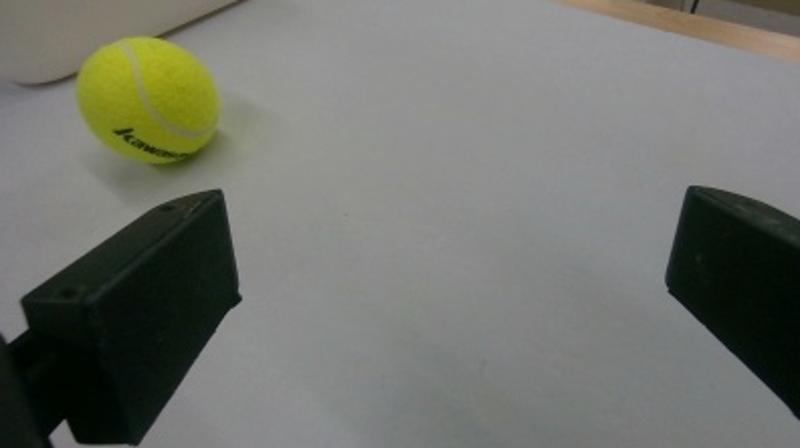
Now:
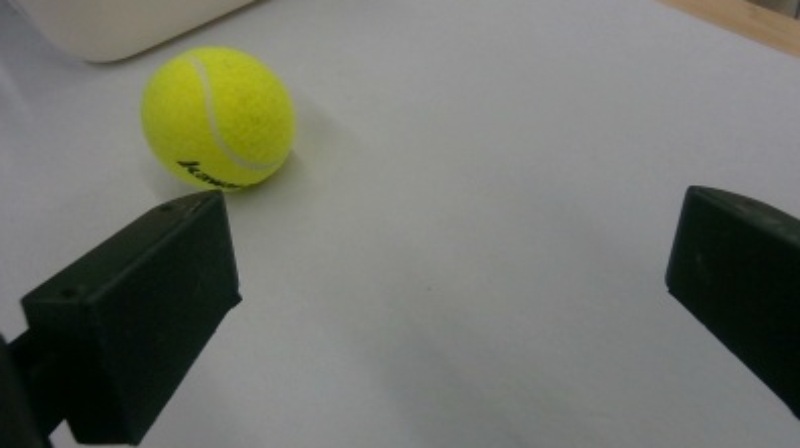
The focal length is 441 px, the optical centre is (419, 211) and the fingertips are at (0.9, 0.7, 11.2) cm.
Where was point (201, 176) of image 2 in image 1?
[136, 143]
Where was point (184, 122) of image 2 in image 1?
[116, 92]
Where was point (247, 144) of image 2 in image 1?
[175, 110]
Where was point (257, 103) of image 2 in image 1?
[182, 76]
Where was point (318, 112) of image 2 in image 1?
[243, 102]
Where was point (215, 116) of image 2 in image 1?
[143, 85]
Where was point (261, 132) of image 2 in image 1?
[187, 100]
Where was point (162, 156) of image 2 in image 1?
[98, 129]
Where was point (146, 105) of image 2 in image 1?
[81, 84]
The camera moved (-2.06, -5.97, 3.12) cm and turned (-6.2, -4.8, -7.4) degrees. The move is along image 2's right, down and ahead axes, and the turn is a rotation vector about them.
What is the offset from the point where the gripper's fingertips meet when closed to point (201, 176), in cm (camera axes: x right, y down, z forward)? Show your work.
Match in image 1: (136, 143)
Lens distortion: small
Without the rotation = (136, 143) rotated by (6.2, 4.8, 7.4) degrees = (193, 65)
Disparity in y = 65 - 176 = -111 px
Pixels from centre = 65 - 211 = -146 px
Depth = (focal length * move down - pixels from centre * move ahead) / disparity = (441 * (-5.97) - (-146) * 3.12) / (-111) = (-2632.77 - (-455.52)) / (-111) = -2177.25 / (-111) = 19.6 cm
Right of the camera = (x - centre x) * depth / focal length = (201 - 419) * 19.6 / 441 = -9.7 cm
Down from the camera = (y - centre y) * depth / focal length = (176 - 211) * 19.6 / 441 = -1.6 cm
From the fingertips = (right, down, depth) - fingertips = (-9.7, -1.6, 19.6) - (0.9, 0.7, 11.2) = (-10.6, -2.3, 8.4) cm
Would the fingertips close on that exact spot? no
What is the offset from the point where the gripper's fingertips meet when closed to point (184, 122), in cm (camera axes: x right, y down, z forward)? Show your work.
Match in image 1: (116, 92)
Lens distortion: small
Without the rotation = (116, 92) rotated by (6.2, 4.8, 7.4) degrees = (177, 11)
Disparity in y = 11 - 122 = -111 px
Pixels from centre = 11 - 211 = -200 px
Depth = (focal length * move down - pixels from centre * move ahead) / disparity = (441 * (-5.97) - (-200) * 3.12) / (-111) = (-2632.77 - (-624)) / (-111) = -2008.77 / (-111) = 18.1 cm
Right of the camera = (x - centre x) * depth / focal length = (184 - 419) * 18.1 / 441 = -9.6 cm
Down from the camera = (y - centre y) * depth / focal length = (122 - 211) * 18.1 / 441 = -3.7 cm
From the fingertips = (right, down, depth) - fingertips = (-9.6, -3.7, 18.1) - (0.9, 0.7, 11.2) = (-10.5, -4.4, 6.9) cm
Would the fingertips close on that exact spot? no
